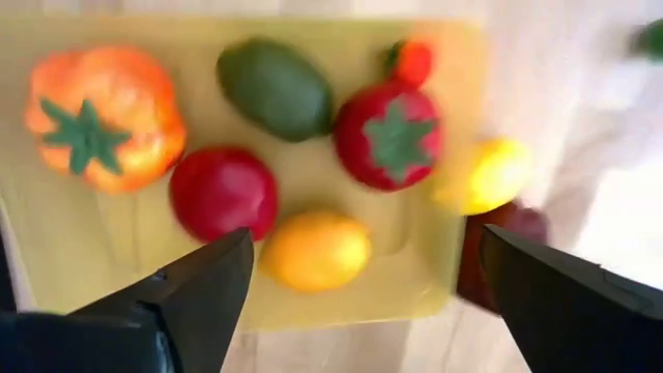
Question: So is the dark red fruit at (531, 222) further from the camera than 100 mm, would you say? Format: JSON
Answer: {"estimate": true}

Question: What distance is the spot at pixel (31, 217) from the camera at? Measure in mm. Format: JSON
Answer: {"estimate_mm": 221}

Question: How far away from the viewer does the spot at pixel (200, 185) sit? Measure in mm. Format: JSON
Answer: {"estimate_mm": 192}

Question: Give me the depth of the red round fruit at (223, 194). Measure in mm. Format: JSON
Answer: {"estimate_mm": 192}

